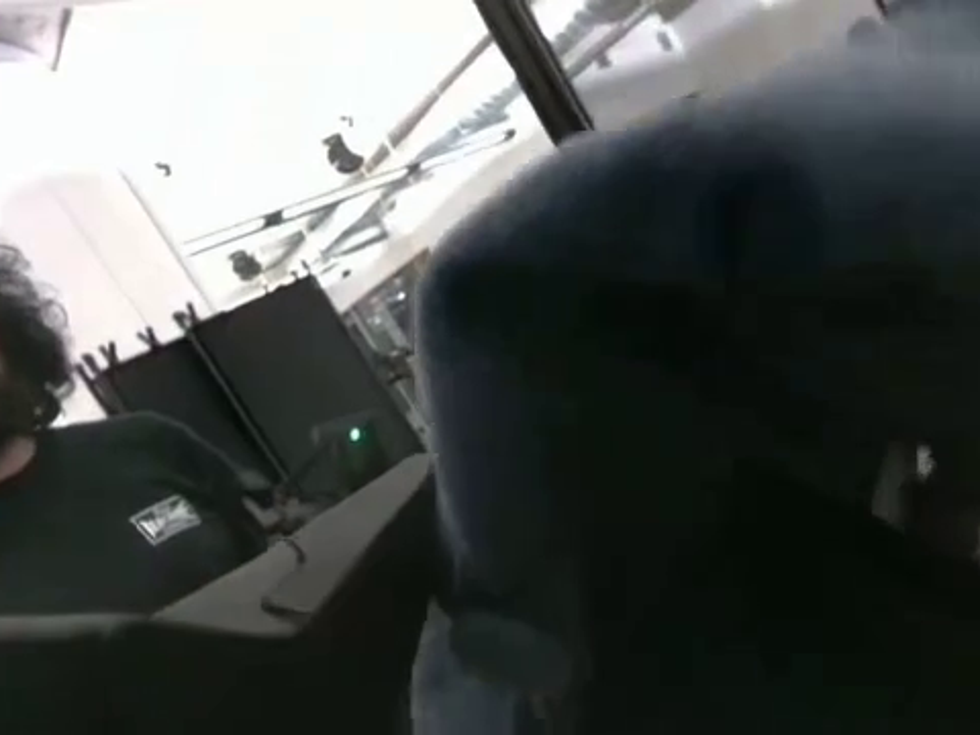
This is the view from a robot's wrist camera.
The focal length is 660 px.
Input: Measure the gap from the fingertips to the hat near <772, 368>. (in cm) Number only.
Output: 3.8
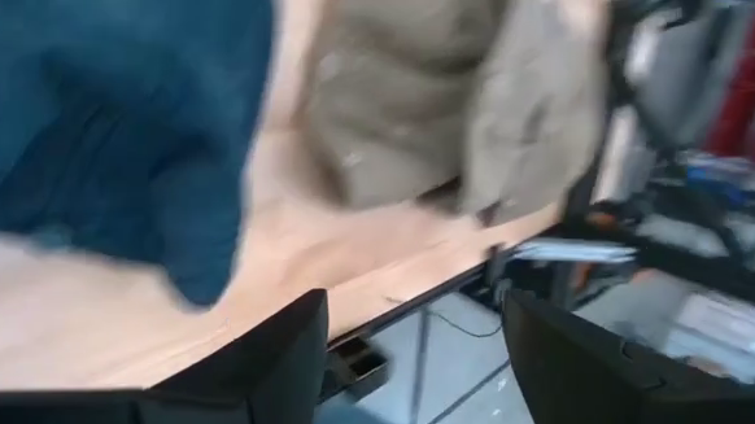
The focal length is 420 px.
Input: Measure the gap from the fingertips to the hat near <104, 130>. (in cm) Number only.
Output: 17.0
